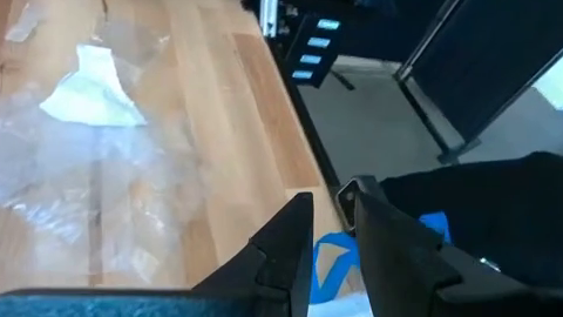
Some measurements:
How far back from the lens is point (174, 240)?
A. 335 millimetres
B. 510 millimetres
A
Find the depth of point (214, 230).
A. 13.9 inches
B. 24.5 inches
A
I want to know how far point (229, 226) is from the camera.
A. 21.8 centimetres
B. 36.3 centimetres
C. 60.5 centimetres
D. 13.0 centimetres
B
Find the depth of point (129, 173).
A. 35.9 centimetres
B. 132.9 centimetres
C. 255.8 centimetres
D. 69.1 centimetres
A
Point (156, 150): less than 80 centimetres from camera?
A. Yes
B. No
A
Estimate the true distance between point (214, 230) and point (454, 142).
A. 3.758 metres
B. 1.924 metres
B
